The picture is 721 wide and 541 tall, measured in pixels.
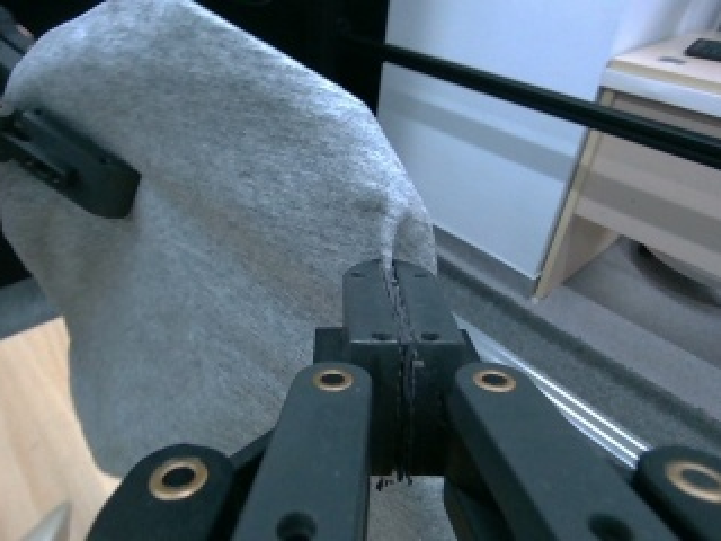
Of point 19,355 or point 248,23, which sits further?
point 248,23

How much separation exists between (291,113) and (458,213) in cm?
160.0

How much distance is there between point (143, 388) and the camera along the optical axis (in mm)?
195

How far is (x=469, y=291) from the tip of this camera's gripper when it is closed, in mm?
1526

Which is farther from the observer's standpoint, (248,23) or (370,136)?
(248,23)

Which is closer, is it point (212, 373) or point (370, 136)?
point (370, 136)

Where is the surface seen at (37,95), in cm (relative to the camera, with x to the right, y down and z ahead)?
(-11.1, -6.0, 16.3)

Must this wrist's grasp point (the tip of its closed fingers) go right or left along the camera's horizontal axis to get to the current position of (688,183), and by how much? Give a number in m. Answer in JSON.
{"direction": "right", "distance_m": 0.761}

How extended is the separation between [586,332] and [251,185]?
151.8 cm

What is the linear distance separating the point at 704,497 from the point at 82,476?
48.4 centimetres

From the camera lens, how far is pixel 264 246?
138 mm

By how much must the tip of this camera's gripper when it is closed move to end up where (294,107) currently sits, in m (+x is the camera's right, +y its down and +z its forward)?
(-0.021, -0.047, 0.008)

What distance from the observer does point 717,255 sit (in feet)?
3.86

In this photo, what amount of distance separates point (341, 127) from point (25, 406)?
50.9 cm

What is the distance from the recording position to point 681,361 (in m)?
1.39

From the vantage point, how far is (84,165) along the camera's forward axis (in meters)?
0.16

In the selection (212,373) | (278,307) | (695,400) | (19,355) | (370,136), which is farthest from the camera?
(695,400)

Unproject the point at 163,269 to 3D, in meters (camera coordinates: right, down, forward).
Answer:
(-0.071, 0.000, 0.173)

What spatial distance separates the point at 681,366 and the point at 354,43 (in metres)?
1.26

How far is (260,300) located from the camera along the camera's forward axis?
14.8 cm

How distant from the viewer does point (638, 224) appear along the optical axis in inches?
50.51

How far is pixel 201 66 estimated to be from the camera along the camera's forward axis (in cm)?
13.4

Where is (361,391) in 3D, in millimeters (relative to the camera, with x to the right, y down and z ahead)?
(0, 16, 66)

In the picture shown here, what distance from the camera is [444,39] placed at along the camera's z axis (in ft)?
4.76

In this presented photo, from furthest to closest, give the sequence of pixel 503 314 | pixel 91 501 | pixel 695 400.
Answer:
pixel 503 314, pixel 695 400, pixel 91 501

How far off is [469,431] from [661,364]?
5.127 ft

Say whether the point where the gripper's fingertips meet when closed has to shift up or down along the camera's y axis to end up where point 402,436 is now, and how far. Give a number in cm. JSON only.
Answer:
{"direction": "down", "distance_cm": 2.1}
